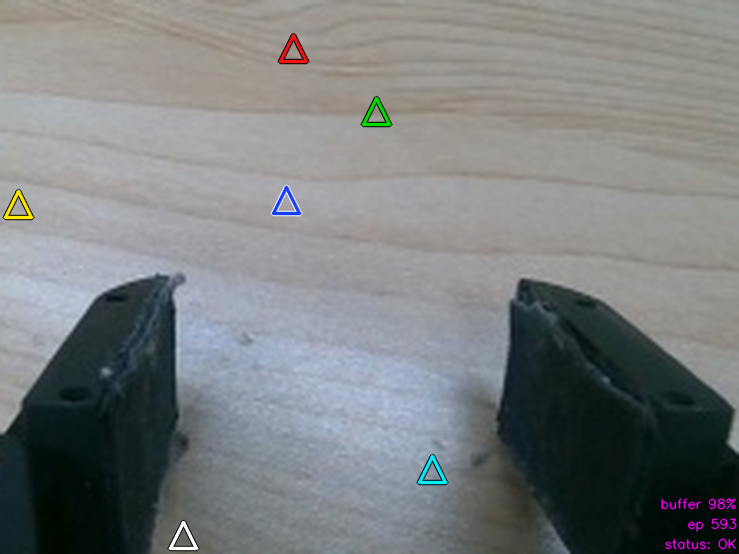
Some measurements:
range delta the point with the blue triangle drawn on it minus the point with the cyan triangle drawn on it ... 0.023 metres
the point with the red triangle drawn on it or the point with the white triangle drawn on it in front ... the point with the white triangle drawn on it
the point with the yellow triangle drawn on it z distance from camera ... 0.123 metres
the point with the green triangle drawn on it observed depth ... 0.143 metres
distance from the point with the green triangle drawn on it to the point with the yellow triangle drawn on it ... 0.069 metres
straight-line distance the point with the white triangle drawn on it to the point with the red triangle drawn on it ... 0.099 metres
